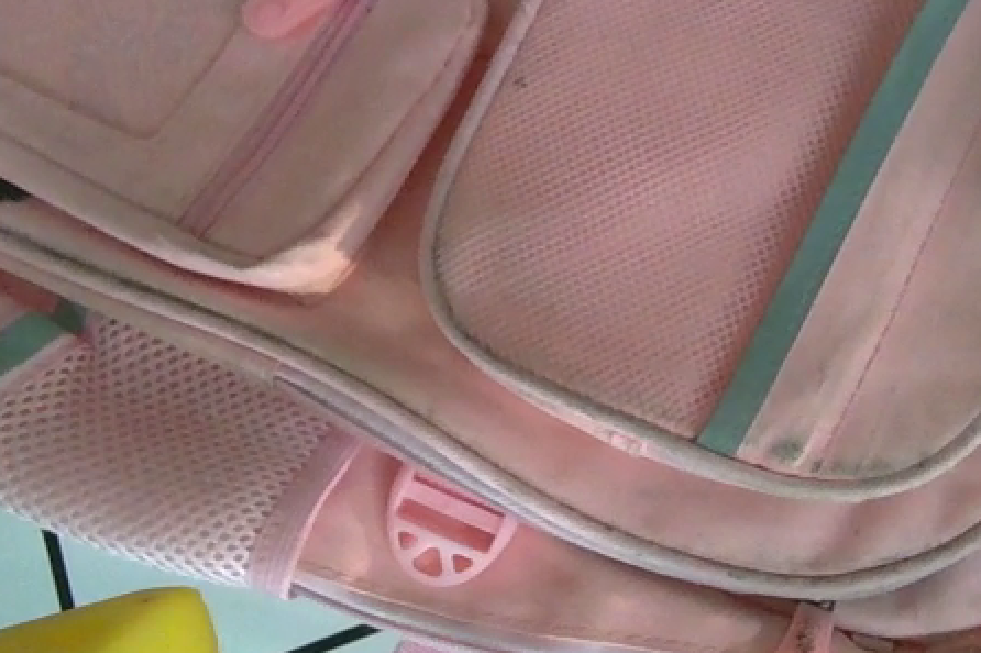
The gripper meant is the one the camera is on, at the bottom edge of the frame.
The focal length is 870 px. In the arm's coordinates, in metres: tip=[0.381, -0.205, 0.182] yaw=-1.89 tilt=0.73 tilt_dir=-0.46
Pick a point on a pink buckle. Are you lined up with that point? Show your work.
Pink buckle: pixel (449, 537)
Going straight down, the gripper lands at: (565, 589)
Gap right in the image ~ -0.025 m
Gap up in the image ~ 0.012 m
Image right, in the arm's axes = (cos(yaw), sin(yaw)) = (cos(-1.89), sin(-1.89)) = (-0.314, -0.949)
Image up, in the arm's axes = (-sin(yaw), cos(yaw)) = (0.949, -0.314)
Move = gap right * image right + gap up * image up = -0.025 * (-0.314, -0.949) + 0.012 * (0.949, -0.314) = (0.019, 0.020) m
Target = tip + move = (0.381, -0.205) + (0.019, 0.020) = (0.400, -0.185) m
Distance to move = sqrt(0.019**2 + 0.020**2) = 0.028 m
Lined up (within 0.02 m)? 0.028 >= 0.02, so no
